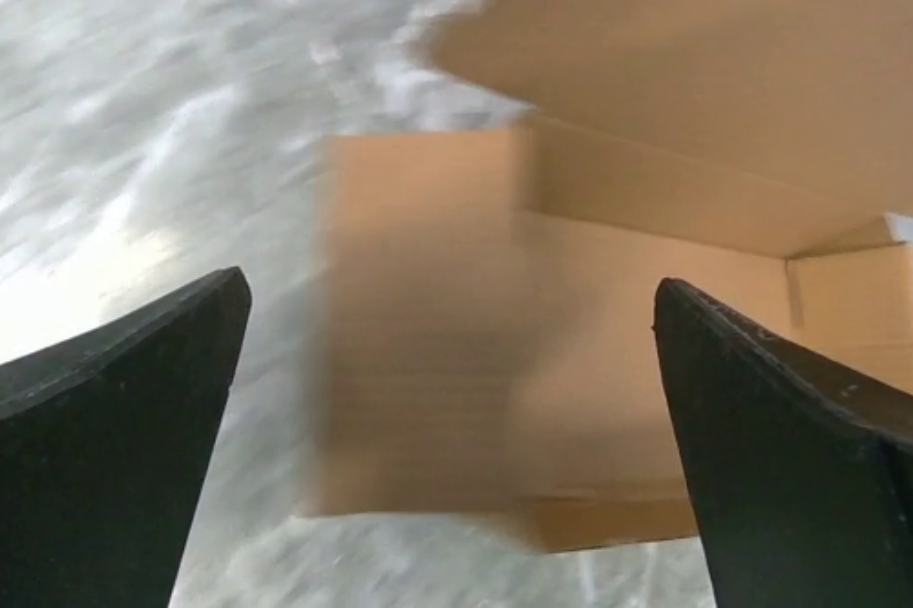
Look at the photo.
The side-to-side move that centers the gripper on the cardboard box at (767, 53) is 7.3 cm right.
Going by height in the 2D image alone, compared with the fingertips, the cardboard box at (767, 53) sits higher.
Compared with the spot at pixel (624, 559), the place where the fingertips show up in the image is higher.
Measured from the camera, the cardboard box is 16.5 cm away.
